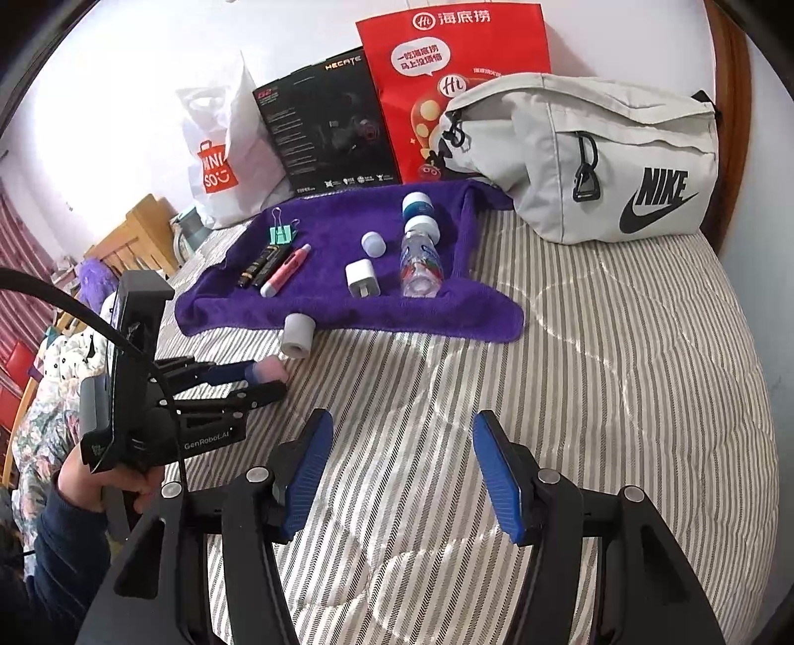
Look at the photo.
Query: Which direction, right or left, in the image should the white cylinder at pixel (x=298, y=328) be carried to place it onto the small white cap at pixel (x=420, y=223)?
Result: Right
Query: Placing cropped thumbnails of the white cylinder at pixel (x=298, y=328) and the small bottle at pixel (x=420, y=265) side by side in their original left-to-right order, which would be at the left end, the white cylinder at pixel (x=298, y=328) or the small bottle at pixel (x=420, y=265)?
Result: The white cylinder
